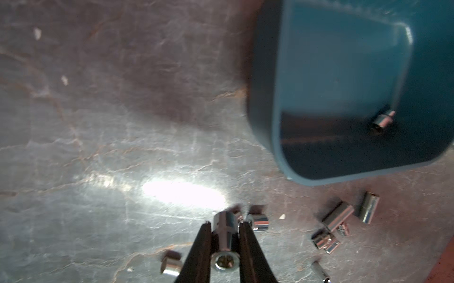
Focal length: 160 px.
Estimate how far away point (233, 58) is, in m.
0.149
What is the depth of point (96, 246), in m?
0.156
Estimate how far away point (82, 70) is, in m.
0.120
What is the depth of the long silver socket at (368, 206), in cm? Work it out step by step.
Physical span ≈ 4.8 cm
Edge pixels: (363, 222), (373, 194)
Apparent span = sqrt((373 - 363)^2 + (222 - 194)^2) = 30 px
Depth = focal length * physical span / apparent span = 160 * 4.8 / 30 = 25.6 cm
